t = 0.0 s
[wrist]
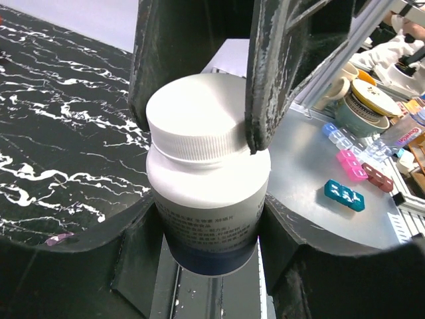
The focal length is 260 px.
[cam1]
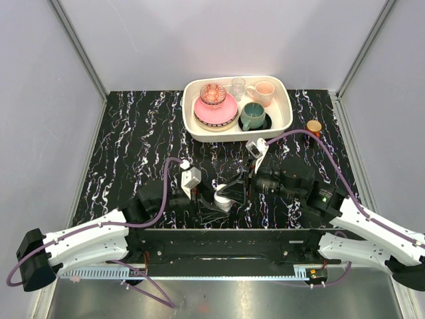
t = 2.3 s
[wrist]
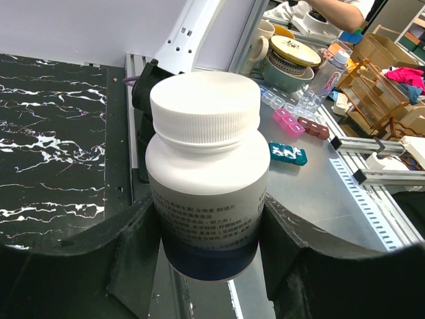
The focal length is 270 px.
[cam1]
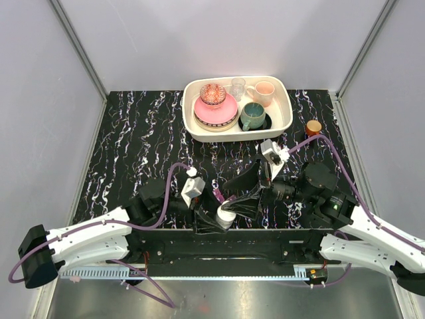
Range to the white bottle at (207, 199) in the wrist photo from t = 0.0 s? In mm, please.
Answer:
92
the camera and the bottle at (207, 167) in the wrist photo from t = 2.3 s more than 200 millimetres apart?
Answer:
No
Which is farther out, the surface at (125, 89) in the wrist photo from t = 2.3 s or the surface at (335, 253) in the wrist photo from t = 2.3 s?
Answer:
surface at (125, 89) in the wrist photo from t = 2.3 s
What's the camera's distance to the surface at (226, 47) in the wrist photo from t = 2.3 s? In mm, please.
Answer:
735
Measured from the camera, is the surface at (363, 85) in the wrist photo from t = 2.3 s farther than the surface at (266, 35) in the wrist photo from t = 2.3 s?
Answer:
Yes
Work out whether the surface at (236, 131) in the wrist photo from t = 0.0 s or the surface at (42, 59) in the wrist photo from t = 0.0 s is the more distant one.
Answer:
surface at (42, 59) in the wrist photo from t = 0.0 s
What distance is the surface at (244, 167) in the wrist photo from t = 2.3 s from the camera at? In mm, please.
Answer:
94
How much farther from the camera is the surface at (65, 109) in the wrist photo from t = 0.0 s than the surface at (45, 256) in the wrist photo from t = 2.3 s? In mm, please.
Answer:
408
